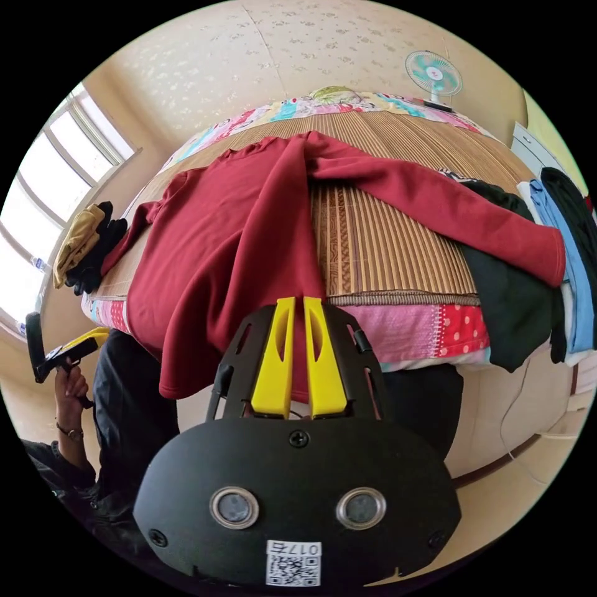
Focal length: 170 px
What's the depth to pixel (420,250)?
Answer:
17.9 centimeters
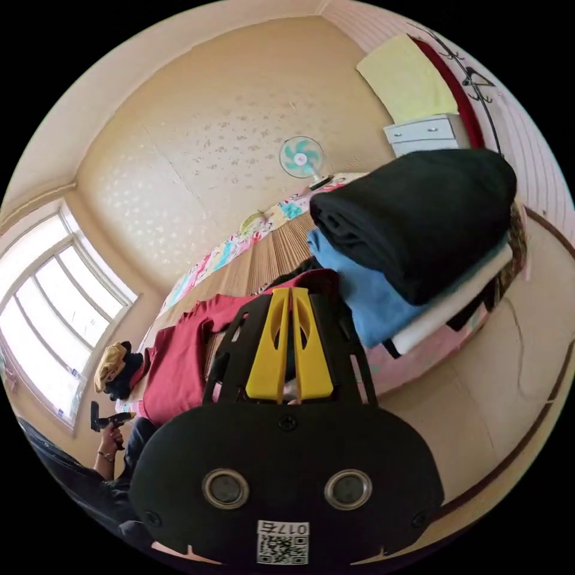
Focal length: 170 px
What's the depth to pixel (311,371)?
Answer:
6.7 centimeters
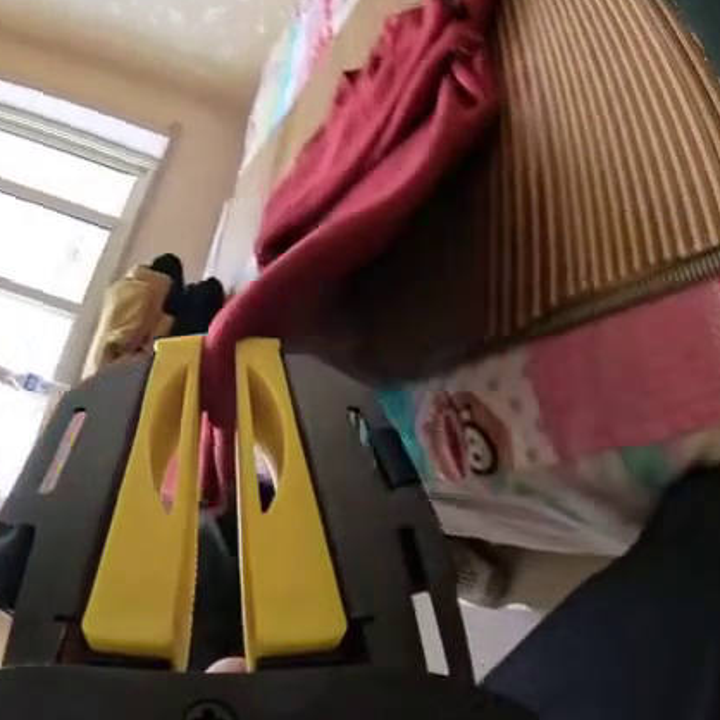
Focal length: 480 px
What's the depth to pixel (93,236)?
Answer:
201.1 centimeters
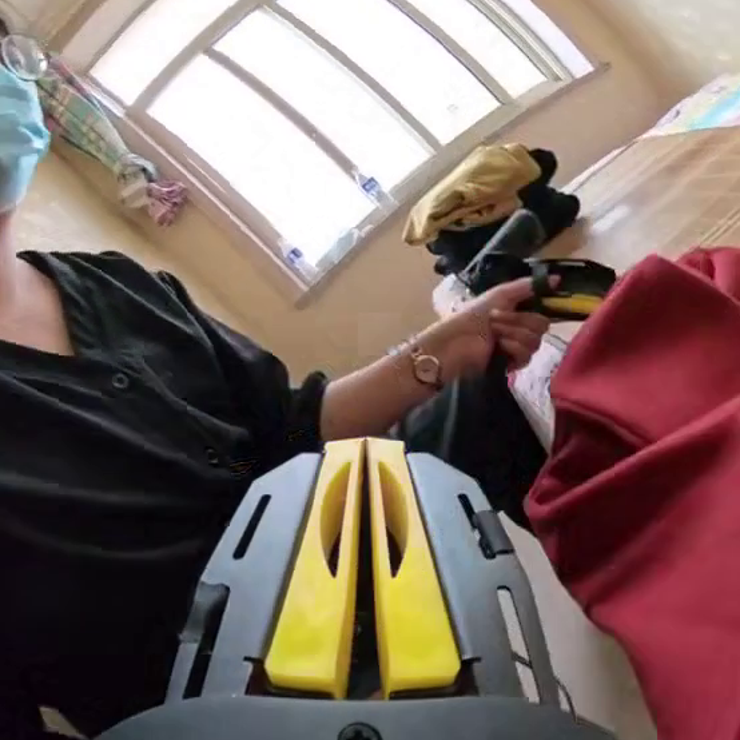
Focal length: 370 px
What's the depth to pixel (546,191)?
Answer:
86.9 centimeters
